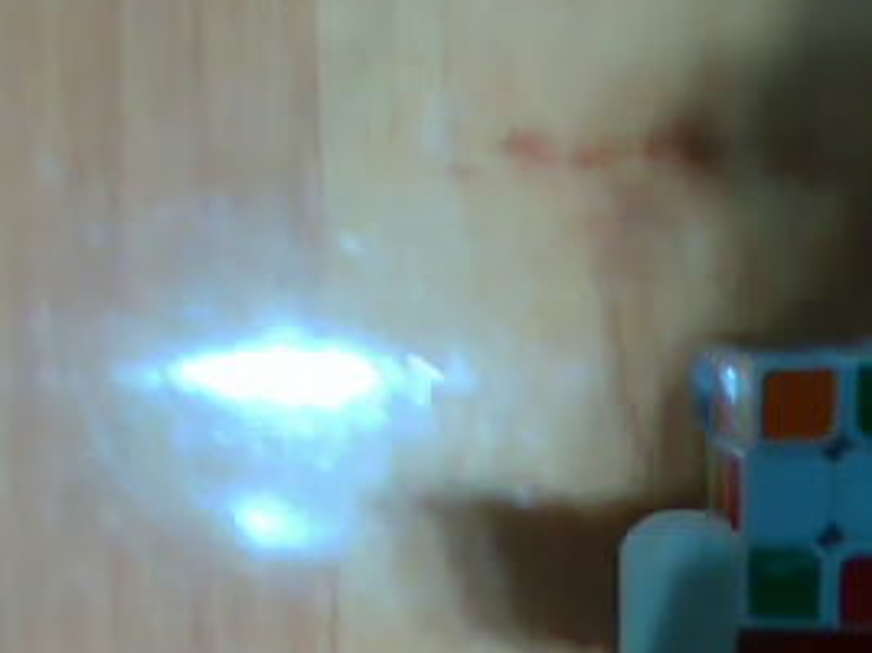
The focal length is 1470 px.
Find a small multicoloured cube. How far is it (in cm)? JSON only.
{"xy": [867, 439], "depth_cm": 29.4}
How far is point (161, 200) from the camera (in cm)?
34.8
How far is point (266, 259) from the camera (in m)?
0.350
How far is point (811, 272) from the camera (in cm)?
34.6
